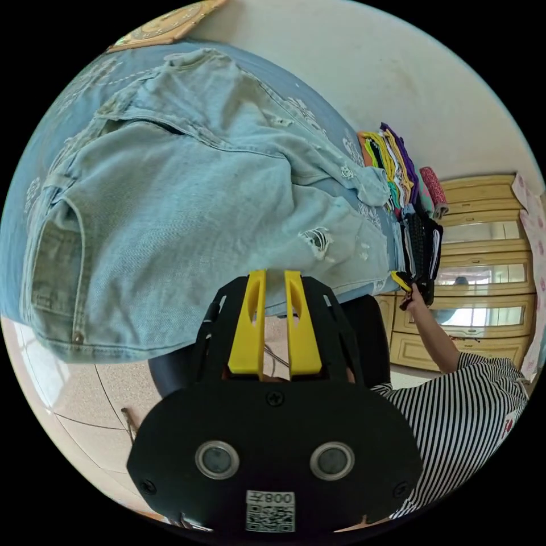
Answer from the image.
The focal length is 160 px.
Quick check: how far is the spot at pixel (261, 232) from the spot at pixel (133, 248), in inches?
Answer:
Approximately 7.2 in.
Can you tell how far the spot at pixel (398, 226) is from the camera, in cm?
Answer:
Estimated at 88.8 cm.
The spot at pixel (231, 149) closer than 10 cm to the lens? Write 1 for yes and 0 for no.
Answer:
0
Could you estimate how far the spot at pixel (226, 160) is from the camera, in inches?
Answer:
Its depth is about 8.0 in.
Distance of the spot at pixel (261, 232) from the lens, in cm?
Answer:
Somewhere near 24.9 cm.
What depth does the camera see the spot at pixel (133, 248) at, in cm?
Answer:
It's roughly 13.6 cm from the lens.
